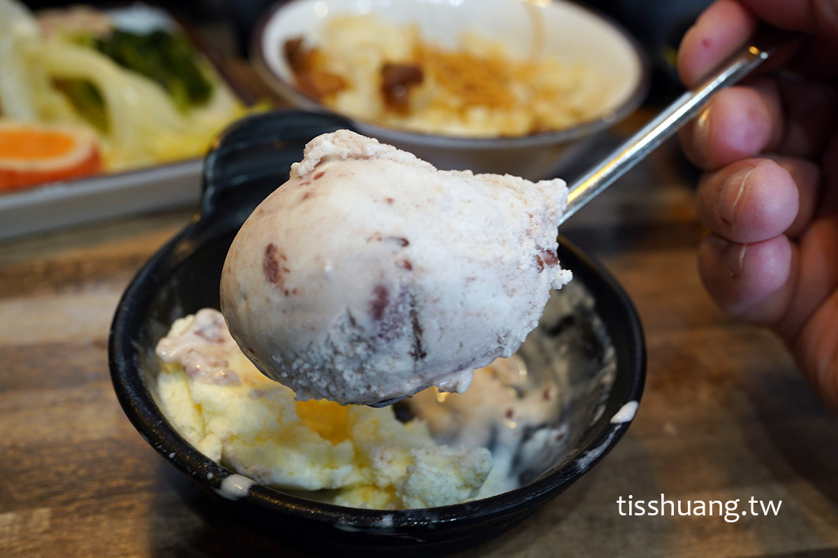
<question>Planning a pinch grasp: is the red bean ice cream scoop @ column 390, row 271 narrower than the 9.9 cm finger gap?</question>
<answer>Yes.</answer>
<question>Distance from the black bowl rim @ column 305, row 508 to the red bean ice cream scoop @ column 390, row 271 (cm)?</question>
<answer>4.5</answer>
